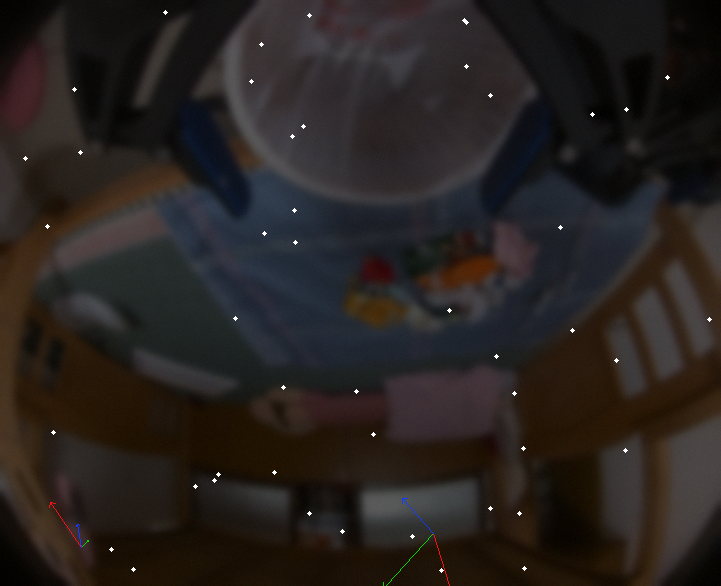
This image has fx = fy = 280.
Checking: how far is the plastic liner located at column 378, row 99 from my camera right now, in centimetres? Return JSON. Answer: {"value_cm": 34.8}
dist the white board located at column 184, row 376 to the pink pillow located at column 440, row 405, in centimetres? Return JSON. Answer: {"value_cm": 115.6}
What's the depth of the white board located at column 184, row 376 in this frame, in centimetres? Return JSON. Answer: {"value_cm": 105.5}
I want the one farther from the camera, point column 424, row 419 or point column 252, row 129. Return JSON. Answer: {"value": "point column 424, row 419"}
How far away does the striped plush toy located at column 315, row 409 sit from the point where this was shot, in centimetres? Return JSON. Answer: {"value_cm": 120.5}
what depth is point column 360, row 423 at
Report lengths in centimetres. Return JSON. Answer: {"value_cm": 149.4}
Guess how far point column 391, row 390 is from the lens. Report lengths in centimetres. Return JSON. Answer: {"value_cm": 109.0}
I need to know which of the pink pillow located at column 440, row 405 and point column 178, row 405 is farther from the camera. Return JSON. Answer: {"value": "point column 178, row 405"}
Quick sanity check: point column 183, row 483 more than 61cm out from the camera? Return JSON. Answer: {"value": true}
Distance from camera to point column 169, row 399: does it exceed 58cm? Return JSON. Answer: {"value": true}
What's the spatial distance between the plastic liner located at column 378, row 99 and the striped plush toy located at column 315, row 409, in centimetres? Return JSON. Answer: {"value_cm": 122.5}
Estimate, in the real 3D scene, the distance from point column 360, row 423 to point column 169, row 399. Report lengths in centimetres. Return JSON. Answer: {"value_cm": 120.1}
